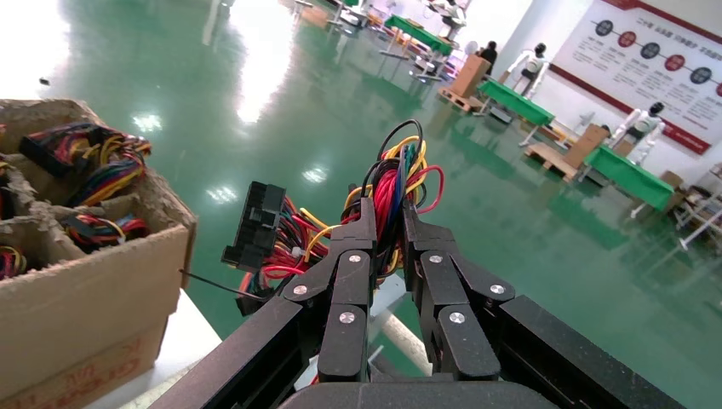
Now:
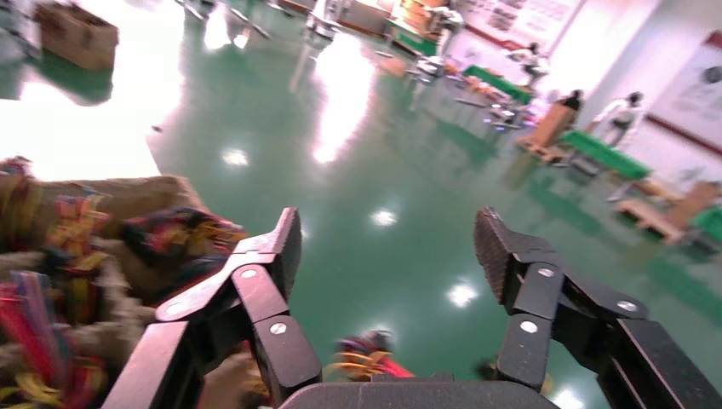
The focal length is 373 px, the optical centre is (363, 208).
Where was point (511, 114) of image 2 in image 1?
[432, 66]
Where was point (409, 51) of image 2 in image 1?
[330, 0]
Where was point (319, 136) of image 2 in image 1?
[240, 90]
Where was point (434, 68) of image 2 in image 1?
[356, 19]
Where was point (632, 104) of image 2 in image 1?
[537, 55]
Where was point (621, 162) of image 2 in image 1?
[528, 110]
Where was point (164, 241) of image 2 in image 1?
[68, 154]
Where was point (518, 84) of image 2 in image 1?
[438, 36]
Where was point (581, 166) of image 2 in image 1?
[496, 115]
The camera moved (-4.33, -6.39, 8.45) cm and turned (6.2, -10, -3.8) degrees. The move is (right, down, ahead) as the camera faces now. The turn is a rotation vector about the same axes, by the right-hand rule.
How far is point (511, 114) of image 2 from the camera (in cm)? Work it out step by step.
Match in image 1: (432, 66)
Lens distortion: small
Without the rotation = (432, 66) rotated by (-6.2, 10, 3.8) degrees = (507, 112)
Shift in x = 507 - 511 = -4 px, too small to triangulate
Estimated depth ≈ 693.5 cm
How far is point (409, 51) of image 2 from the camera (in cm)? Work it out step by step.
Match in image 1: (330, 0)
Lens distortion: small
Without the rotation = (330, 0) rotated by (-6.2, 10, 3.8) degrees = (407, 50)
Shift in x = 407 - 409 = -2 px, too small to triangulate
Estimated depth ≈ 800.4 cm
